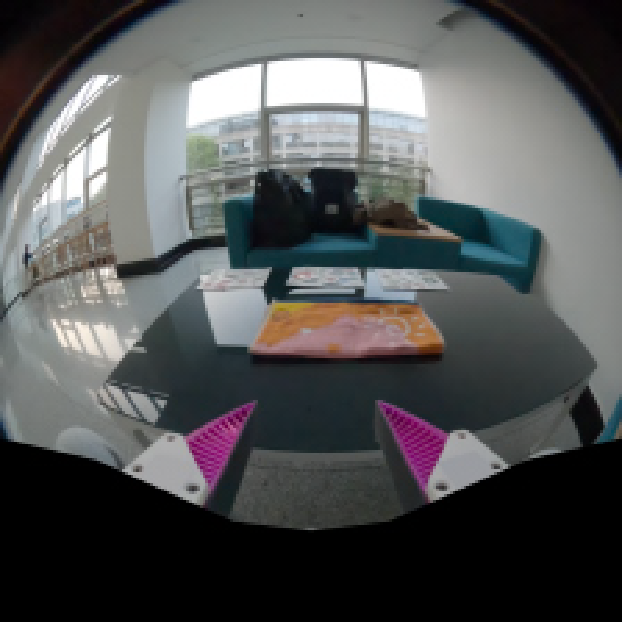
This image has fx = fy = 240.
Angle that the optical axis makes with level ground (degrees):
30°
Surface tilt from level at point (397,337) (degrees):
4°
